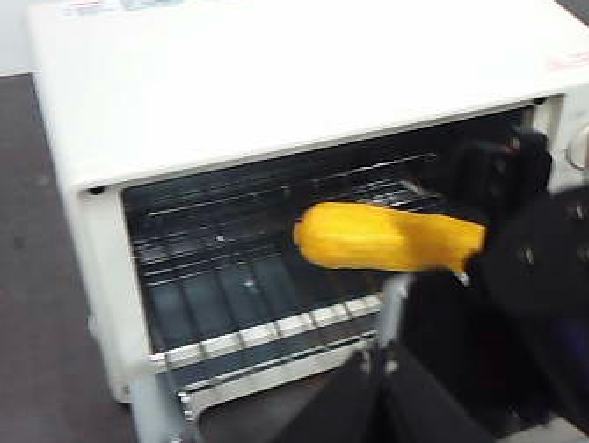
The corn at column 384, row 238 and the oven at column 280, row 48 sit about 13.7 cm from each other.
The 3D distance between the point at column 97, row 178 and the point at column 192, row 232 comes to 19.3 cm.
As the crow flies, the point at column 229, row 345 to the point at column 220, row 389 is 2.8 cm.
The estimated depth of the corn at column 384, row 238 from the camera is 47.2 cm.
